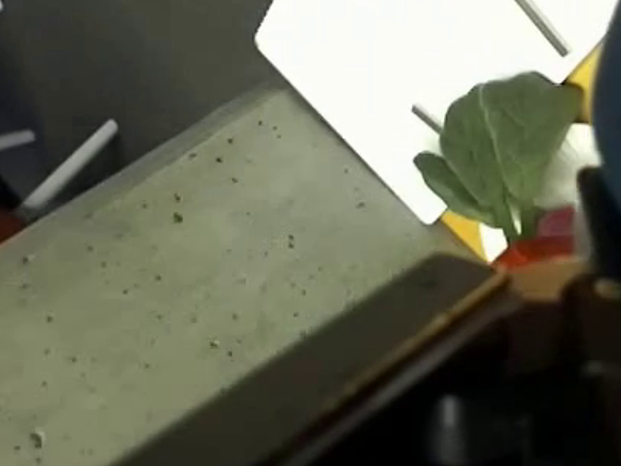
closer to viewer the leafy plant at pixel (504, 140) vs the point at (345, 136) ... the leafy plant at pixel (504, 140)
